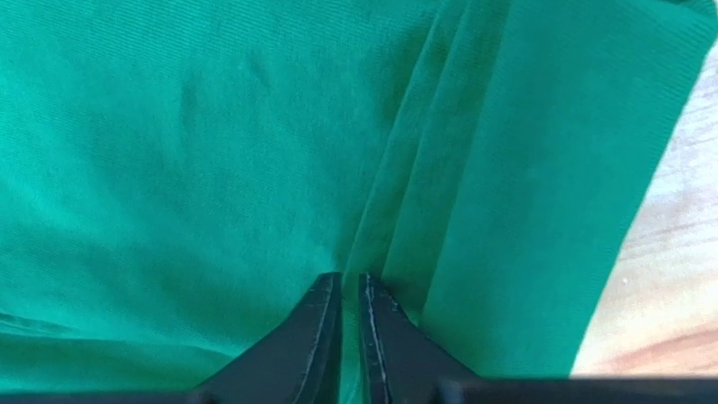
Q: which one is more distant the spot at pixel (301, 403) or the spot at pixel (93, 273)
A: spot at pixel (93, 273)
Q: Given 20 centimetres, is the spot at pixel (69, 120) nearer the camera than that? Write 1 for yes and 0 for no.
A: 1
Q: Could you check if the spot at pixel (641, 185) is closer to the camera than 20 centimetres? Write 1 for yes and 0 for no.
A: 1
Q: In this photo, does the spot at pixel (240, 227) lie less than 10 centimetres from the point the shot was taken from? Write 1 for yes and 0 for no.
A: 0
Q: which is deeper the spot at pixel (14, 248) or the spot at pixel (600, 273)
A: spot at pixel (14, 248)
